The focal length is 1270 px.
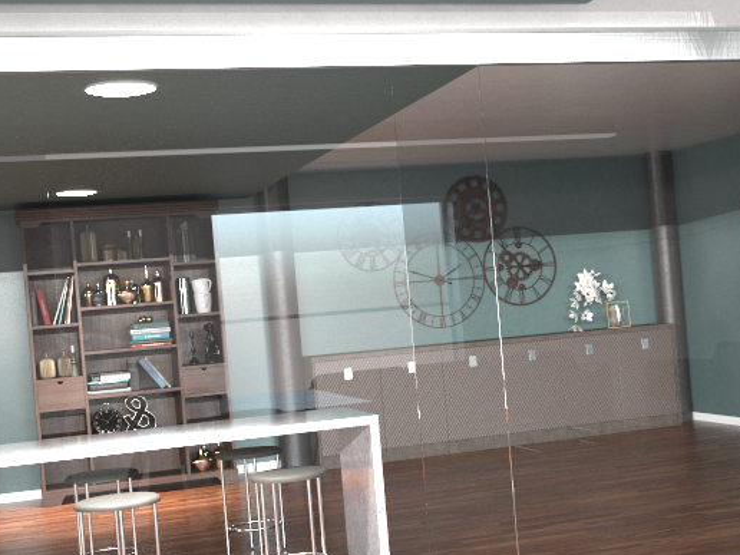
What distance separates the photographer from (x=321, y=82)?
12.3ft

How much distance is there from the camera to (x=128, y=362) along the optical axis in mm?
3559

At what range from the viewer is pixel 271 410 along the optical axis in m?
3.66

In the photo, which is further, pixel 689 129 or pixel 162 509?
pixel 689 129

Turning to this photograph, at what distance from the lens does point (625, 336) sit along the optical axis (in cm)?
396

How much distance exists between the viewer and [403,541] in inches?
147

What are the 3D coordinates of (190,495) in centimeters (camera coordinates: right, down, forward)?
(-50, 61, 359)

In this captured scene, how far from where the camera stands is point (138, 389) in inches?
140

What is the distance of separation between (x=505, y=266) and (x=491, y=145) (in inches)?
14.5

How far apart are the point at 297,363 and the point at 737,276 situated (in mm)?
1479

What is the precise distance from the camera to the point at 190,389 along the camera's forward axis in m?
3.60

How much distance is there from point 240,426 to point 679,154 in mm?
1634

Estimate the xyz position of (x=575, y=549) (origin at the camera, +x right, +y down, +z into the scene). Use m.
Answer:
(0.64, 0.84, 3.88)

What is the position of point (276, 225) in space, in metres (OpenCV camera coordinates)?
(-0.27, -0.15, 3.68)

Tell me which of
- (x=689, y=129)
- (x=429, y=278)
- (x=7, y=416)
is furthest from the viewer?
(x=689, y=129)

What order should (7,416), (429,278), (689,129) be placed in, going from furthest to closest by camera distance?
(689,129) → (429,278) → (7,416)

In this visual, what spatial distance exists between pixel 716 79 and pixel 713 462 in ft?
4.08

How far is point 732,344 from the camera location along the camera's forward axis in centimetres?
405

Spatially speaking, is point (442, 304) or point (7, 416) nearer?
point (7, 416)

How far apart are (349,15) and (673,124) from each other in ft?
3.68

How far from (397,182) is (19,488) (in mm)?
1358

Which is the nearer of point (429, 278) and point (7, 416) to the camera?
point (7, 416)

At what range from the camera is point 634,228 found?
3980 mm
